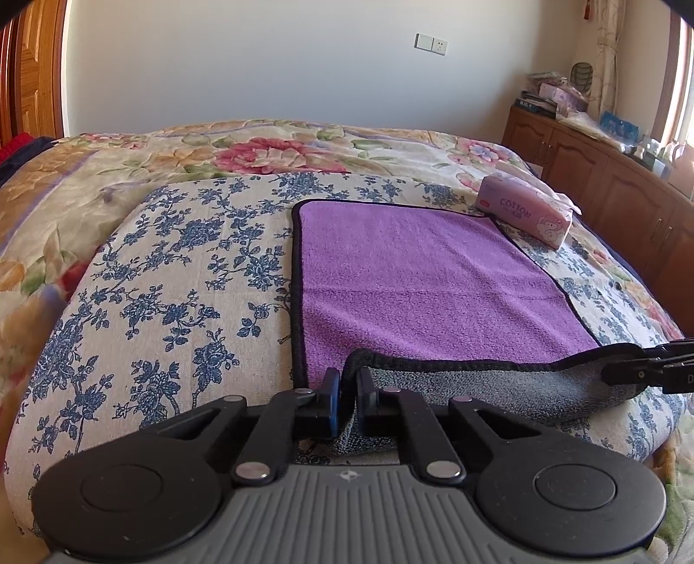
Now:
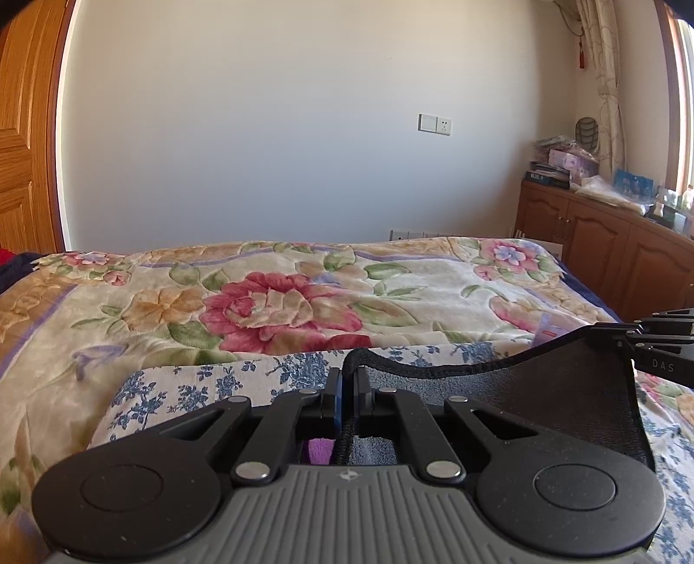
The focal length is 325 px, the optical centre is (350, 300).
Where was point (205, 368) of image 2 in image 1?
[220, 179]
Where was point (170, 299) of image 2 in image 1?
[185, 154]
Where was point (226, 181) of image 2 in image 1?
[228, 81]
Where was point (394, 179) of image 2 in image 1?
[387, 88]
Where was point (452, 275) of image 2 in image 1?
[428, 155]
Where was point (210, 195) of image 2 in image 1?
[212, 93]
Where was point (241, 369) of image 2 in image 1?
[249, 179]
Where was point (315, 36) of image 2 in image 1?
out of view
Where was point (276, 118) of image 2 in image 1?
[281, 26]
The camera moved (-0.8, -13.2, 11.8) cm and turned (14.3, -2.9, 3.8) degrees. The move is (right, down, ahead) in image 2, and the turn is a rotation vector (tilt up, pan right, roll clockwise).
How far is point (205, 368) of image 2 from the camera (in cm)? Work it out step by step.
Same point in image 1: (220, 179)
Lens distortion: too large to triangulate
Depth ≈ 34.1 cm
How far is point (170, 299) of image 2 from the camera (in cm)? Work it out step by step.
Same point in image 1: (185, 154)
Lens distortion: too large to triangulate
Depth ≈ 52.2 cm
